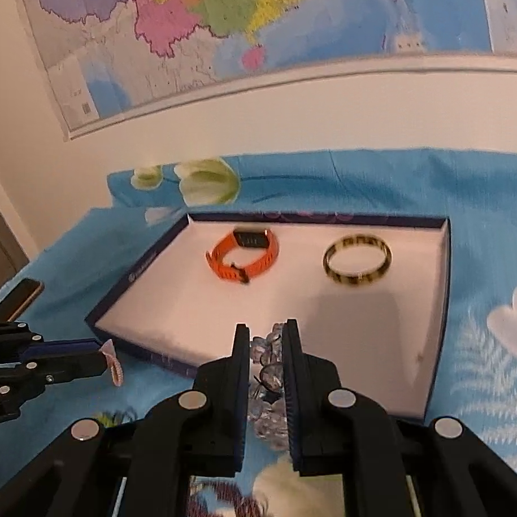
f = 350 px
Is the width of the orange watch at (x=265, y=241) larger than 20 cm? True or false?

False

Toward which side of the frame must the phone at (x=27, y=290) be moved to get to the orange watch at (x=265, y=241)? Say left or right.

right

